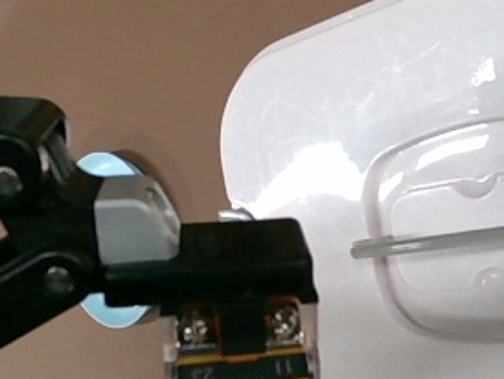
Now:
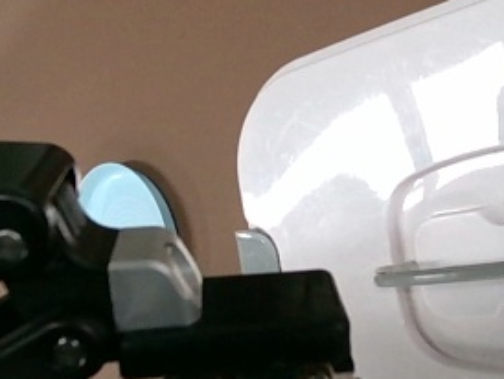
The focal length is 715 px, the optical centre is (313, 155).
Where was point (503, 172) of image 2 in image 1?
[475, 146]
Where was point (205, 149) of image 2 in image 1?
[192, 137]
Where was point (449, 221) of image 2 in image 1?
[424, 195]
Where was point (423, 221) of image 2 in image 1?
[400, 196]
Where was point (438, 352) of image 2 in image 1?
[414, 323]
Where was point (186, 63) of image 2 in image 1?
[173, 52]
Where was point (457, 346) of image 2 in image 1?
[432, 317]
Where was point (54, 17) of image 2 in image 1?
[43, 8]
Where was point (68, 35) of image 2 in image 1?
[57, 26]
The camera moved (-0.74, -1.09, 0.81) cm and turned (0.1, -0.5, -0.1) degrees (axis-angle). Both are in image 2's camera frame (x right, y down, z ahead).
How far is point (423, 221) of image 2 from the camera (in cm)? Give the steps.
Same point in image 1: (400, 196)
Lens distortion: small
Without the rotation = (400, 196) rotated by (-0.1, 0.5, 0.1) degrees = (406, 197)
Parallax in y = 197 - 221 = -24 px
Pixels from centre = 197 - 155 = 42 px
Depth = (focal length * move down - pixels from centre * move ahead) / parallax = (715 * (-1.09) - 42 * 0.81) / (-24) = (-779.35 - 34.02) / (-24) = -813.37 / (-24) = 33.9 cm
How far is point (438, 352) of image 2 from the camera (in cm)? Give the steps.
Same point in image 1: (414, 323)
Lens distortion: small
Without the rotation = (414, 323) rotated by (-0.1, 0.5, 0.1) degrees = (420, 325)
Parallax in y = 325 - 352 = -27 px
Pixels from centre = 325 - 155 = 170 px
Depth = (focal length * move down - pixels from centre * move ahead) / parallax = (715 * (-1.09) - 170 * 0.81) / (-27) = (-779.35 - 137.7) / (-27) = -917.05 / (-27) = 34.0 cm
